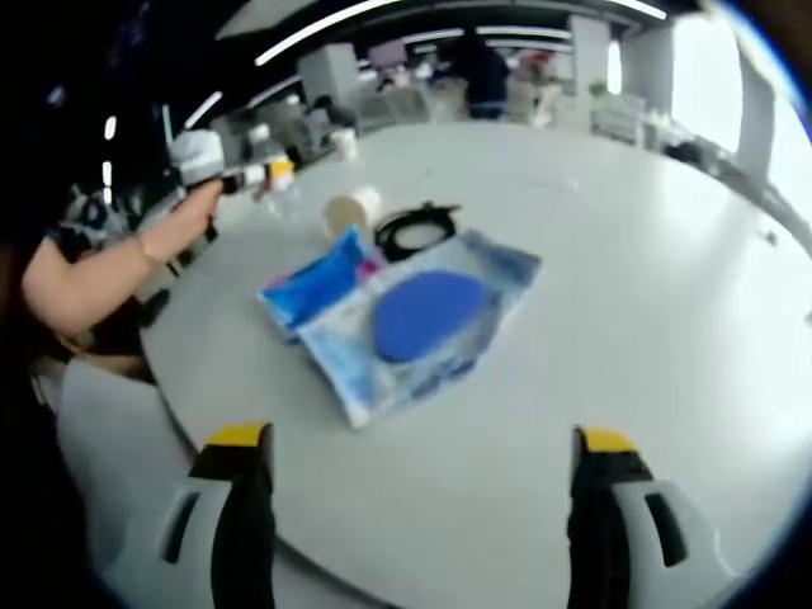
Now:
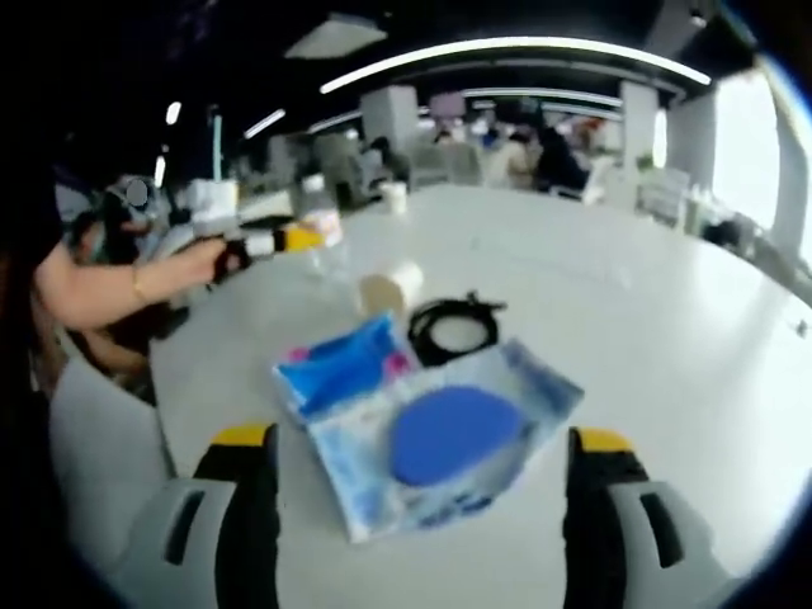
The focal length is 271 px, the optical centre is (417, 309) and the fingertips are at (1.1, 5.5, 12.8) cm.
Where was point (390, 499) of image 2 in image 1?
[380, 376]
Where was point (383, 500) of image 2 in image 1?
[375, 378]
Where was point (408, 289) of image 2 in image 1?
[368, 207]
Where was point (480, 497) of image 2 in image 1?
[463, 361]
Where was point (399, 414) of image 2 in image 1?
[376, 304]
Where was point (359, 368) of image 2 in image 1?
[335, 277]
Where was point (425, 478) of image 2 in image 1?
[409, 355]
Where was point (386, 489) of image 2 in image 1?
[375, 368]
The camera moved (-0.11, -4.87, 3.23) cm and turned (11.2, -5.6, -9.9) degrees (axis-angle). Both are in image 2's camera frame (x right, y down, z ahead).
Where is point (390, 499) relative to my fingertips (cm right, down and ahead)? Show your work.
In image 1: (380, 376)
Lens distortion: too large to triangulate
Depth ~ 15.6 cm
Right of the camera ~ -1.9 cm
Down from the camera ~ 13.4 cm
From the fingertips = (right, down, depth) - fingertips = (-1.9, 13.4, 15.6) - (1.1, 5.5, 12.8) = (-3.0, 7.9, 2.8) cm
Between the fingers? no
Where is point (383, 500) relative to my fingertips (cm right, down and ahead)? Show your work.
In image 1: (375, 378)
Lens distortion: too large to triangulate
Depth ~ 15.4 cm
Right of the camera ~ -2.4 cm
Down from the camera ~ 13.4 cm
From the fingertips = (right, down, depth) - fingertips = (-2.4, 13.4, 15.4) - (1.1, 5.5, 12.8) = (-3.5, 7.9, 2.6) cm
Between the fingers? no
